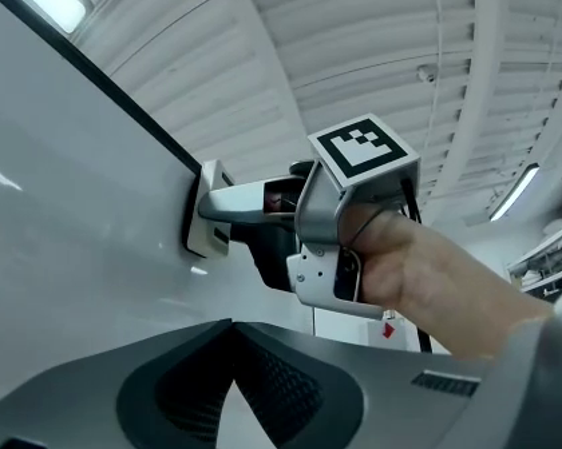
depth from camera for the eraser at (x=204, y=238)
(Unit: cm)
I'd say 18.8 centimetres.
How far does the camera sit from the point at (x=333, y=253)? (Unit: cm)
14.2 centimetres from the camera.
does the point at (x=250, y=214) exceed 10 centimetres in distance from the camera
Yes.
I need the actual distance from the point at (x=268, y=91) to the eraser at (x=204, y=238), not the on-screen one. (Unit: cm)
It comes to 146.4 centimetres.
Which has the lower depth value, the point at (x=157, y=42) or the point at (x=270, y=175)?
Should be the point at (x=157, y=42).
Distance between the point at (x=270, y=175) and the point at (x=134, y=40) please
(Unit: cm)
170.1 centimetres or so.
